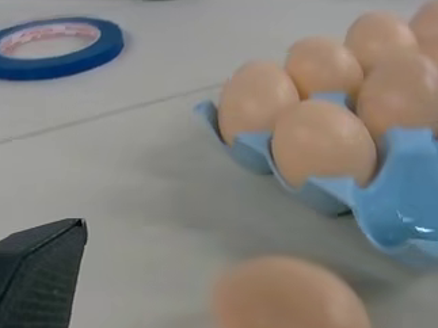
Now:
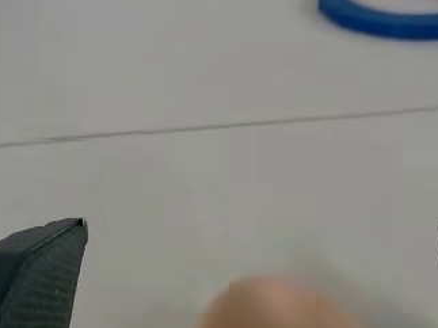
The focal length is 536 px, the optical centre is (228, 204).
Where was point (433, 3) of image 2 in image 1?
[72, 46]
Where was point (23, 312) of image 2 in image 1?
on the gripper
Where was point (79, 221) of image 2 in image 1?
on the gripper
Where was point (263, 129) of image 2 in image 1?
out of view
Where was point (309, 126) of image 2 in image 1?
out of view
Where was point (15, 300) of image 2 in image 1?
on the gripper
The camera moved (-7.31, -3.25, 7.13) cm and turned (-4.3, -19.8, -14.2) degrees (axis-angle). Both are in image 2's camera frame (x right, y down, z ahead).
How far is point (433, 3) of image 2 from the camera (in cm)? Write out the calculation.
Same point in image 1: (72, 46)
Lens distortion: small
Corrected for the turn = (72, 46) rotated by (4.3, 19.8, 14.2) degrees = (306, -5)
Disparity in x = 306 - 433 = -127 px
Pixels from centre = 306 - 228 = 78 px
Depth = (focal length * move right - pixels from centre * move ahead) / disparity = (536 * (-7.31) - 78 * 7.13) / (-127) = (-3918.16 - 556.14) / (-127) = -4474.3 / (-127) = 35.2 cm
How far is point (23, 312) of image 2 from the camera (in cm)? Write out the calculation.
Same point in image 1: it moves with the camera, so can't triangulate
Depth: about 7.2 cm
